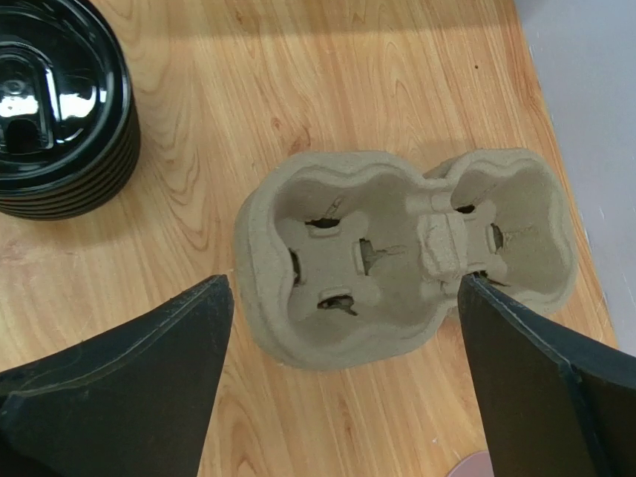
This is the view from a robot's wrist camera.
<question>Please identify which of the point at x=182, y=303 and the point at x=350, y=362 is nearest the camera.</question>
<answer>The point at x=182, y=303</answer>
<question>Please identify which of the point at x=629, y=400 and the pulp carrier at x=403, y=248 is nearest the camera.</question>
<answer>The point at x=629, y=400</answer>
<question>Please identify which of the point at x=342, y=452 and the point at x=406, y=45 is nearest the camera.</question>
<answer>The point at x=342, y=452</answer>
